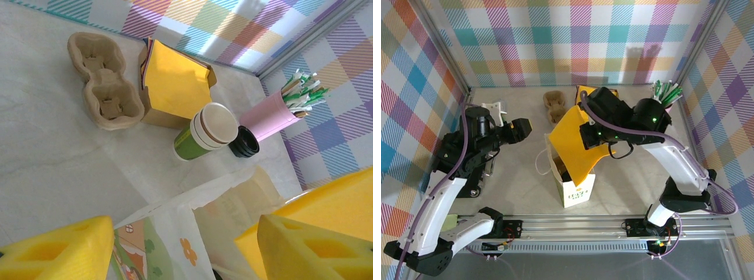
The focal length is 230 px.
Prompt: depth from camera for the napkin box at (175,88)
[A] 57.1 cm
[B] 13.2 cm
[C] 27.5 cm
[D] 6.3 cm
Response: [A]

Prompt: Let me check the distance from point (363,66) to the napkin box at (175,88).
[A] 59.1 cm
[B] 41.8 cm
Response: [A]

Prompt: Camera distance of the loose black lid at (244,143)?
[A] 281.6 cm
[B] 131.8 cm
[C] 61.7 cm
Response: [C]

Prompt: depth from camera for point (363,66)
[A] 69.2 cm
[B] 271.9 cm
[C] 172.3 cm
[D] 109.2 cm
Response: [A]

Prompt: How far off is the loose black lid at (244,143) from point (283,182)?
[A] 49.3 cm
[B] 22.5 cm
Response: [B]

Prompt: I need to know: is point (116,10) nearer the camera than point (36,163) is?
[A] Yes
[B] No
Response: [B]

